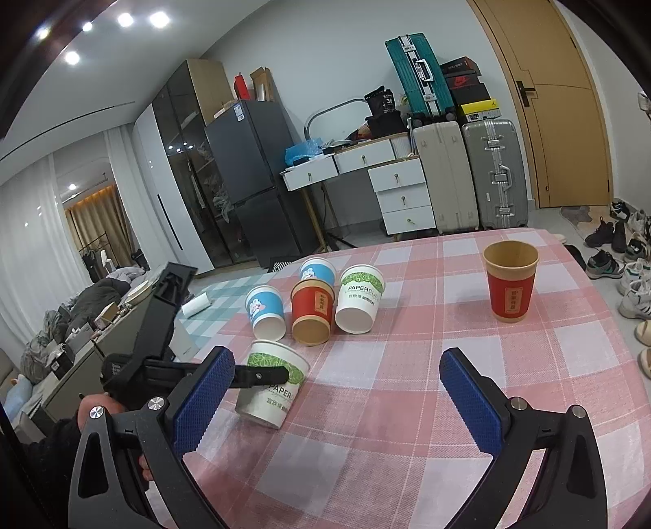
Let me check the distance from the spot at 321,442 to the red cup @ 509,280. 26.3 centimeters
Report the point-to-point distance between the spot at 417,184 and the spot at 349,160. 46.9 centimeters
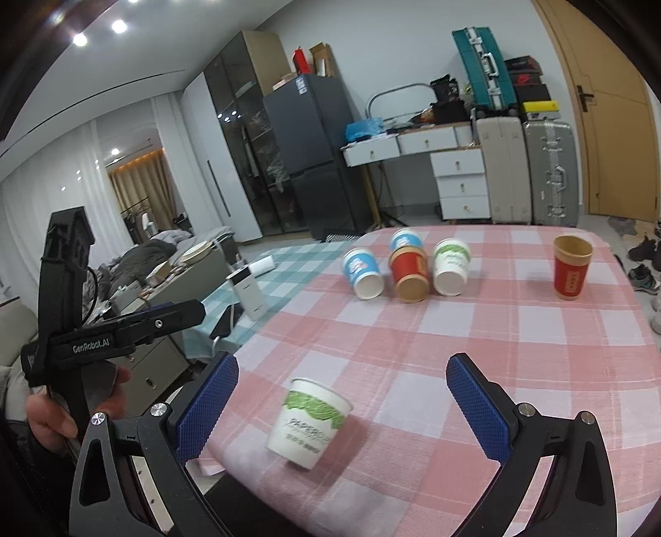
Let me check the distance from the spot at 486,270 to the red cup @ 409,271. 16.6 centimeters
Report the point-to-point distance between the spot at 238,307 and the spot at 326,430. 66.9 centimeters
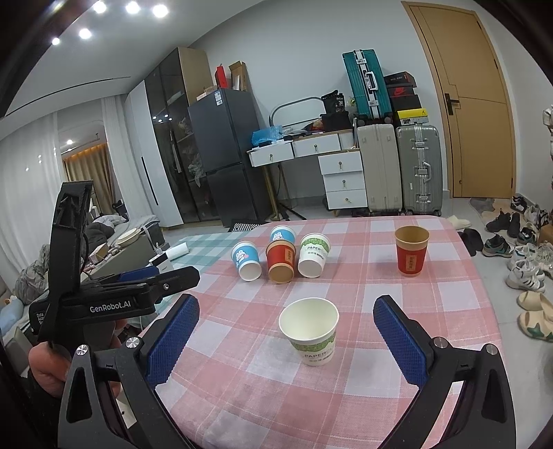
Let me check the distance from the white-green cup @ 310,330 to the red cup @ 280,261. 19.6 centimeters
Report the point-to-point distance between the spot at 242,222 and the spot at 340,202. 105.7 centimeters
